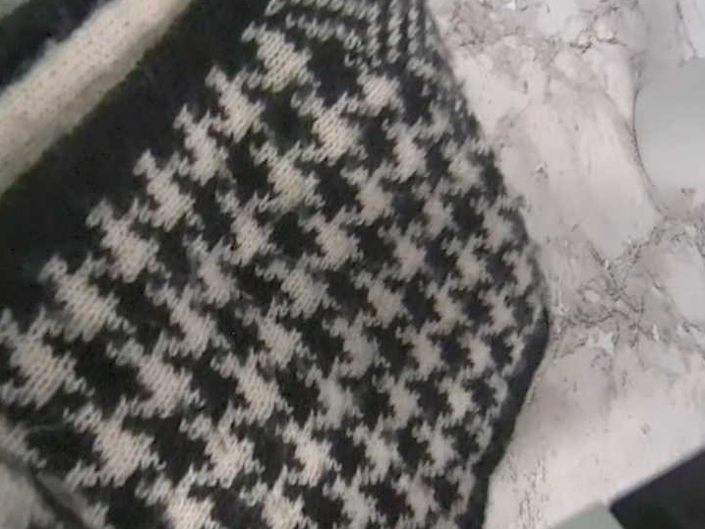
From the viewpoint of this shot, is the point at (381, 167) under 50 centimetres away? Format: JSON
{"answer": true}

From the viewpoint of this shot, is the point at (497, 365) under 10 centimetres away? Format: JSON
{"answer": false}

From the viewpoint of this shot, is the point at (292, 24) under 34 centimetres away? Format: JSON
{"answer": true}

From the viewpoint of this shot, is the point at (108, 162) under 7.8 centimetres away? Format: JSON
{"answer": false}

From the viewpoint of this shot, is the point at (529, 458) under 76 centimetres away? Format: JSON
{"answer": true}

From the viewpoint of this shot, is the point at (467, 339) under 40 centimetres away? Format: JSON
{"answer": true}

